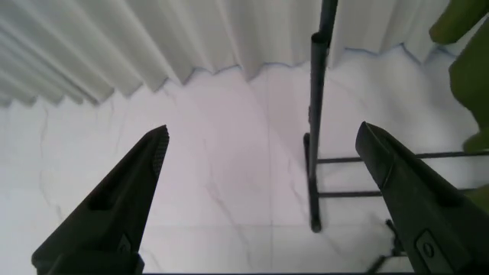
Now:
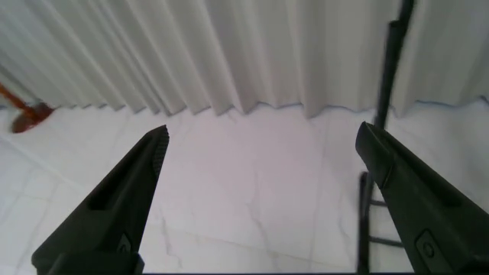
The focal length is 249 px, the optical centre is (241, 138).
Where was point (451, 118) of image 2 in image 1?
[376, 65]
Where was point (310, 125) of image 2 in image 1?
[250, 87]
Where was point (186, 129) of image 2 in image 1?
[121, 115]
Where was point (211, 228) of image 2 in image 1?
[174, 217]
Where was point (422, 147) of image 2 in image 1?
[353, 98]
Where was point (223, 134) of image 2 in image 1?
[164, 114]
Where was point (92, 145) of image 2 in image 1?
[13, 154]
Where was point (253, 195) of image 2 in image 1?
[208, 175]
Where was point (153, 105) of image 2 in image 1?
[73, 95]
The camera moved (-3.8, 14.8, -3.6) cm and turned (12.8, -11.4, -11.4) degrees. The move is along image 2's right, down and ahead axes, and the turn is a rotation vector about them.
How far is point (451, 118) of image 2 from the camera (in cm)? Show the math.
In image 1: (376, 65)
Lens distortion: small
Corrected for the turn = (376, 65) rotated by (-12.8, 11.4, 11.4) degrees = (451, 152)
Shift in y = 152 − 118 = 34 px
Pixels from centre = 152 − 138 = 14 px
Depth = (focal length × move down − pixels from centre × move ahead) / shift = (249 × 14.8 − 14 × (-3.6)) / 34 = (3685.2 − (-50.4)) / 34 = 3735.6 / 34 = 109.9 cm
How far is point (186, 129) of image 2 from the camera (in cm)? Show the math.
In image 1: (121, 115)
Lens distortion: small
Corrected for the turn = (121, 115) rotated by (-12.8, 11.4, 11.4) degrees = (179, 153)
Shift in y = 153 − 129 = 24 px
Pixels from centre = 153 − 138 = 15 px
Depth = (focal length × move down − pixels from centre × move ahead) / shift = (249 × 14.8 − 15 × (-3.6)) / 24 = (3685.2 − (-54)) / 24 = 3739.2 / 24 = 155.8 cm
